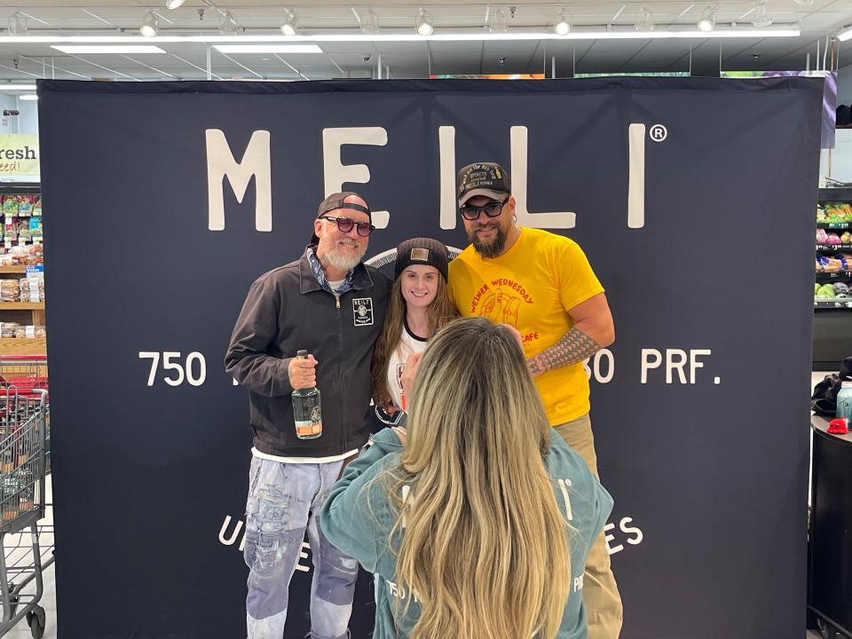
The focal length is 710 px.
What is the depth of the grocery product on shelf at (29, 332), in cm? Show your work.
Endpoints: (12, 335), (45, 335)
Actual size ≈ 30.5 cm
Size in the image = 45 - 12 = 33 px
Depth = focal length × actual size / size in the image = 710 × 30.5 / 33 = 656.2 cm
